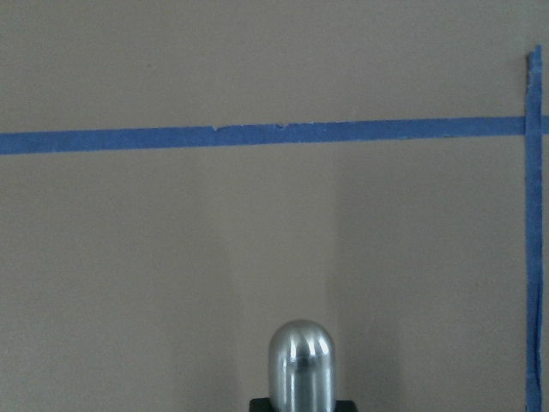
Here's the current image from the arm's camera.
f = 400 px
How far does the spot at (x=303, y=252) lie from the point of view of this shot, in millimetres? -> 202 millimeters
Give me the depth of the spot at (x=380, y=365). Answer in millimetres. -> 211 millimeters
What depth would a depth sensor at the camera report for the spot at (x=145, y=55), in millimetres? -> 189 millimeters
